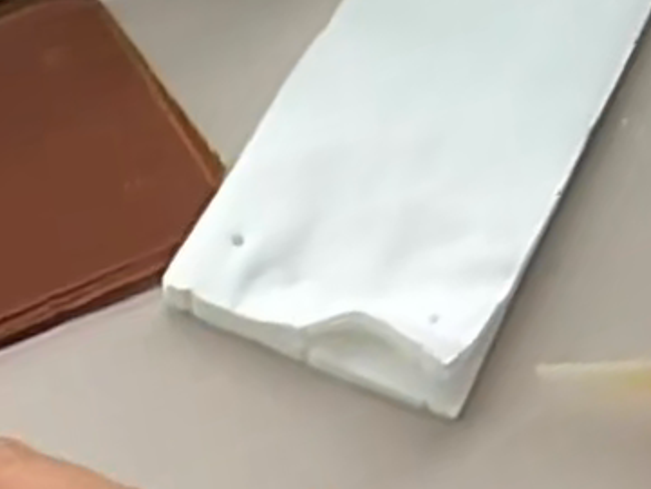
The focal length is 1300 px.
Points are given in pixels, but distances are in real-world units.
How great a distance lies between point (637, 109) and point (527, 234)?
3.40 inches

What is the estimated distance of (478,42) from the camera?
503mm

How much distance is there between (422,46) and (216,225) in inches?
4.48

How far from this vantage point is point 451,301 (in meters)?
0.43

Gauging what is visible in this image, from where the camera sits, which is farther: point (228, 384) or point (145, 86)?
point (145, 86)

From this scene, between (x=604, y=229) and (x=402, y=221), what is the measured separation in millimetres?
74

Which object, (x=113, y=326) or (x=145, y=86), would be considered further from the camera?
(x=145, y=86)

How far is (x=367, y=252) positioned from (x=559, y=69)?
0.363ft

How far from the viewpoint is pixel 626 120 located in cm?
49.7

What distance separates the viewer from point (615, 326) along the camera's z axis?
0.44 m

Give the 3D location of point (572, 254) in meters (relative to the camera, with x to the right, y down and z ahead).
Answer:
(0.088, 0.004, 0.461)

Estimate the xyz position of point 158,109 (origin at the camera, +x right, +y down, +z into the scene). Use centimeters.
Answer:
(-6.2, -5.0, 49.0)

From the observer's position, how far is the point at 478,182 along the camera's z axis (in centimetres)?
46.3

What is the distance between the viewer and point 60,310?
1.463 ft

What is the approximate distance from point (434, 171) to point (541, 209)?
0.04 metres

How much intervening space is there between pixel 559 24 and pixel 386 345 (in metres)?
0.17

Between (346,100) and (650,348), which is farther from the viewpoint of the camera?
(346,100)

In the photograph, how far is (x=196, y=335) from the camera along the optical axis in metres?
0.45

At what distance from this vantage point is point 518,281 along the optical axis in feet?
1.45

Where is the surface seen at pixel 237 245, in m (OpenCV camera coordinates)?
(-0.030, 0.000, 0.445)

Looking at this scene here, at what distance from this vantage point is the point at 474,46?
502mm
